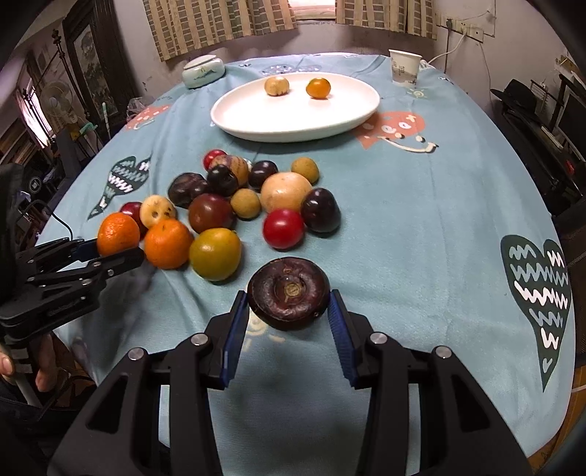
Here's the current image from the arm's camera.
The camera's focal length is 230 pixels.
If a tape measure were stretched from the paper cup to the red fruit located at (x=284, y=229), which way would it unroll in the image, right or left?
left
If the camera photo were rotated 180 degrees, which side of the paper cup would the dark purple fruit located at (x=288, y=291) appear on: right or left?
right
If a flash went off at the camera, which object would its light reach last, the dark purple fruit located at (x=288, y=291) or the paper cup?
the paper cup
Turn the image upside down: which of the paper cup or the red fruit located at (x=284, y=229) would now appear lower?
the paper cup
